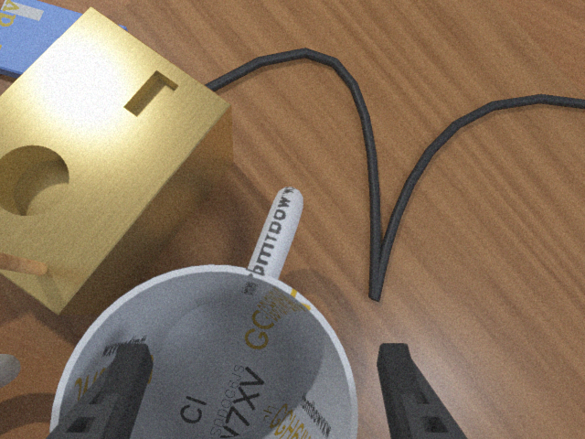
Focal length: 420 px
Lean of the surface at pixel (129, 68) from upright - 90°
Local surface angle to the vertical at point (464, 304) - 90°
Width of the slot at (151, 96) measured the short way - 1.0 cm
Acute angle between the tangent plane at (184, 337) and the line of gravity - 90°
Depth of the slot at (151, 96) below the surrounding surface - 0.6 cm
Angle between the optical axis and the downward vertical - 14°
